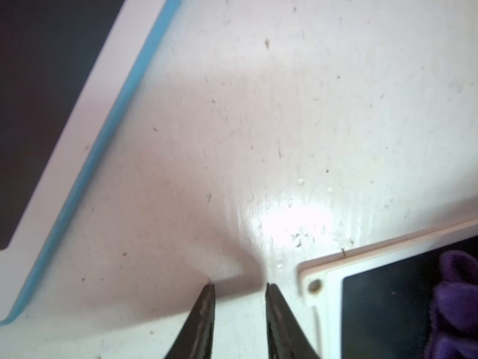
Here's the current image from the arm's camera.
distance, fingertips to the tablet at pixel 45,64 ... 10.7 cm
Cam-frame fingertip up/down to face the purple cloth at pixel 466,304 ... down
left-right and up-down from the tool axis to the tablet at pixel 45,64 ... 5.8 cm to the left; 9.0 cm up
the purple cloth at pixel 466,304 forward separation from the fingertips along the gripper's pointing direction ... 0.5 cm
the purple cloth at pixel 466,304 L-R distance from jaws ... 11.9 cm to the right
